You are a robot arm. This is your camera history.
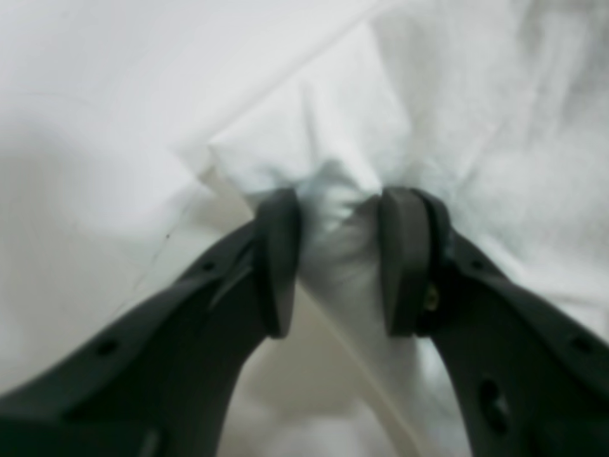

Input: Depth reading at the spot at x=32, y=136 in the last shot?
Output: 122 mm
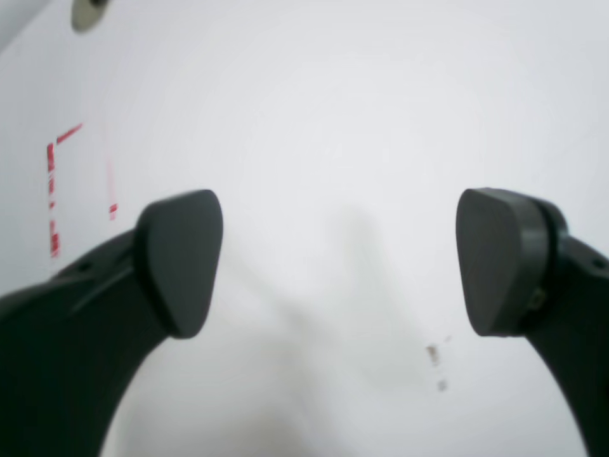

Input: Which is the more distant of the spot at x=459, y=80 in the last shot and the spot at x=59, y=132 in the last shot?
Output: the spot at x=59, y=132 in the last shot
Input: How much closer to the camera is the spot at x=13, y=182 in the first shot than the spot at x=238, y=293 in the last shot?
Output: 115 mm
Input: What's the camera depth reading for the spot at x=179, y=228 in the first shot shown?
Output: 122 mm
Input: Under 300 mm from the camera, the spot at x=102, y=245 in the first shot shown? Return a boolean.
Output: true
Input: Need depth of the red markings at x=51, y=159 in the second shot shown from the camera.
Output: 408 mm
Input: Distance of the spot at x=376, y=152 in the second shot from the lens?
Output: 210 mm
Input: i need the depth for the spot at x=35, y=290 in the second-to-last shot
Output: 126 mm
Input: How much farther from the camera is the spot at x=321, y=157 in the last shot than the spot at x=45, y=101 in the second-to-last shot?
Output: 108 mm
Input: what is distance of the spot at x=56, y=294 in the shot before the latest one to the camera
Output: 125 mm
